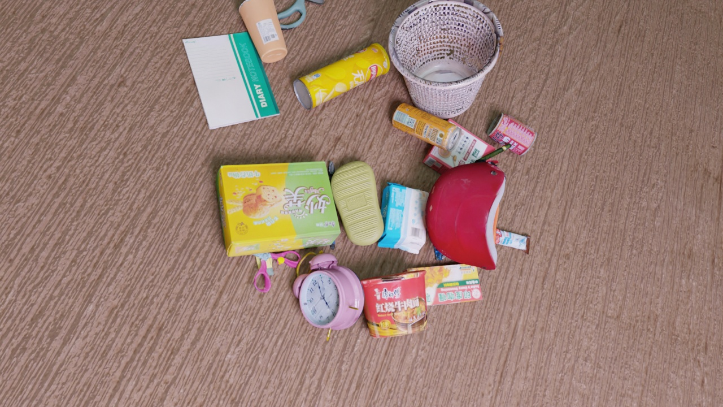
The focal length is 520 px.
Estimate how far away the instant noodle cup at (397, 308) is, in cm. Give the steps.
Edge pixels: (394, 274), (394, 336)
True span across the line of sight ≈ 11.6 cm
Apparent span = 336 - 274 = 62 px
Depth = focal length × true span / apparent span = 520 × 11.6 / 62 = 97.3 cm
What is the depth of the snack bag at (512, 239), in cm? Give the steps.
Edge pixels: (495, 237), (529, 245)
True span across the line of sight ≈ 7.7 cm
Apparent span = √((529 - 495)² + (245 - 237)²) = 35 px
Depth = focal length × true span / apparent span = 520 × 7.7 / 35 = 114.4 cm
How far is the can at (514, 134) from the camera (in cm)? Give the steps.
Edge pixels: (492, 121), (532, 145)
True span across the line of sight ≈ 10.7 cm
Apparent span = √((532 - 492)² + (145 - 121)²) = 47 px
Depth = focal length × true span / apparent span = 520 × 10.7 / 47 = 118.4 cm
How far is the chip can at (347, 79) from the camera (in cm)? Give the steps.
Edge pixels: (297, 97), (388, 55)
True span across the line of sight ≈ 21.9 cm
Apparent span = √((388 - 297)² + (97 - 55)²) = 100 px
Depth = focal length × true span / apparent span = 520 × 21.9 / 100 = 113.9 cm
